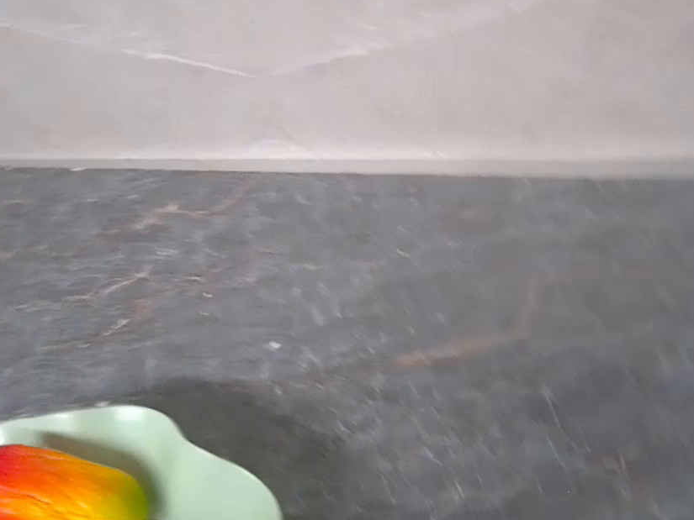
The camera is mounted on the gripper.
Please report the distance between the lens and the spot at [399, 79]. Report lengths in m. -> approximately 0.426 metres
Roughly how far is the spot at [238, 154] from the red-orange elongated fruit at [46, 498] in the actual scene? Report lengths in m. -> approximately 0.300 metres
Guess how far the red-orange elongated fruit at [46, 498] is from the lens. Report lengths in m. -> approximately 0.240 metres
Estimate the camera's range to the spot at [140, 234]. Report lengths in m. -> approximately 0.436 metres
If I'm looking through this camera, how far away is the spot at [48, 134]? Report lengths in m. -> approximately 0.510 metres
